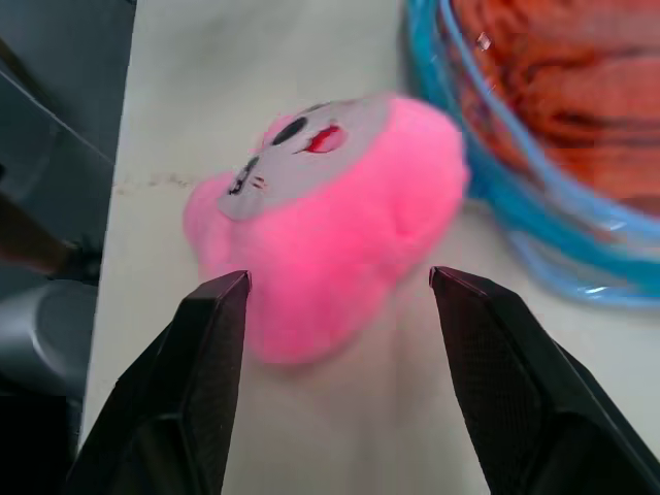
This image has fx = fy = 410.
- What is the distance between the camera and pixel (549, 288)? Give it in centimetres.
- around 14.4cm
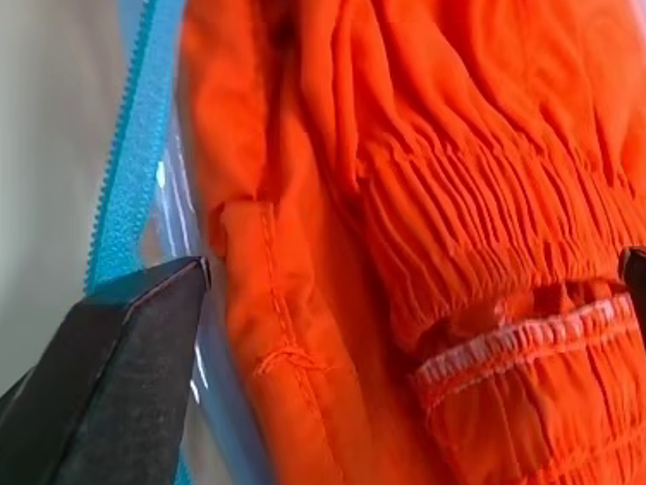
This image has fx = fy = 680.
- What is the distance between the camera and pixel (311, 79)? Give it in centimetres.
- around 11.7cm
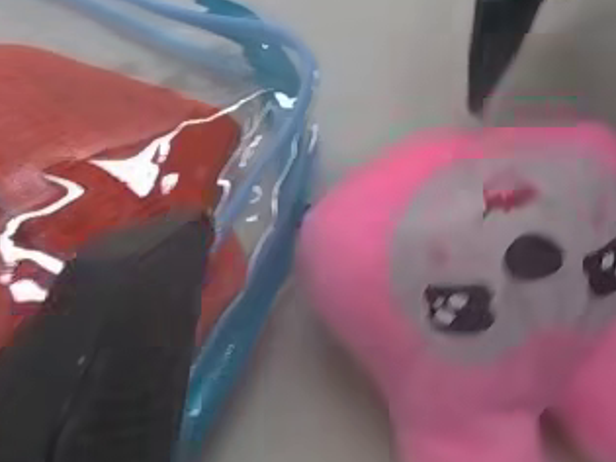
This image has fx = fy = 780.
- What is the distance between the camera and pixel (16, 206)? Give it in centimetres.
- around 21.9cm
